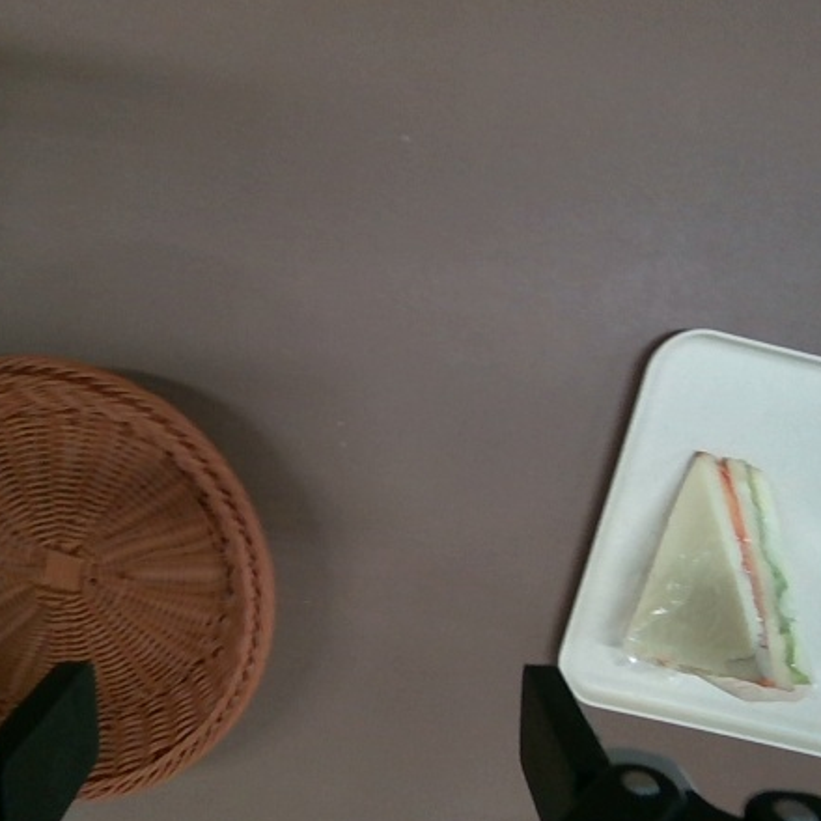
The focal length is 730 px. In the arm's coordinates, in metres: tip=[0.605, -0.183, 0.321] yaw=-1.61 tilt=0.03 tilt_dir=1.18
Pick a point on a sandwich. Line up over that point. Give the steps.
Sandwich: pixel (728, 590)
Spot straight below the gripper: (362, 443)
Offset right in the picture ≈ 0.220 m
Offset up in the picture ≈ -0.081 m
Picture right, in the arm's axes = (cos(yaw), sin(yaw)) = (cos(-1.61), sin(-1.61)) = (-0.039, -0.999)
Picture up, in the arm's axes = (-sin(yaw), cos(yaw)) = (0.999, -0.039)
Move = offset right × picture right + offset up × picture up = 0.220 × (-0.039, -0.999) + (-0.081) × (0.999, -0.039) = (-0.089, -0.217) m
Target = tip + move = (0.605, -0.183) + (-0.089, -0.217) = (0.516, -0.400) m
Length of the move = √((-0.089)² + (-0.217)²) = 0.235 m
Already lined up (within 0.02 m)? 0.235 ≥ 0.02, so no
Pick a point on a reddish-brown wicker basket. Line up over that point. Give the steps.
Reddish-brown wicker basket: pixel (45, 562)
Spot straight below the gripper: (362, 443)
Offset right in the picture ≈ -0.213 m
Offset up in the picture ≈ -0.078 m
Picture right, in the arm's axes = (cos(yaw), sin(yaw)) = (cos(-1.61), sin(-1.61)) = (-0.039, -0.999)
Picture up, in the arm's axes = (-sin(yaw), cos(yaw)) = (0.999, -0.039)
Move = offset right × picture right + offset up × picture up = -0.213 × (-0.039, -0.999) + (-0.078) × (0.999, -0.039) = (-0.070, 0.216) m
Target = tip + move = (0.605, -0.183) + (-0.070, 0.216) = (0.535, 0.033) m
Length of the move = √((-0.070)² + 0.216²) = 0.227 m
Already lined up (within 0.02 m)? 0.227 ≥ 0.02, so no
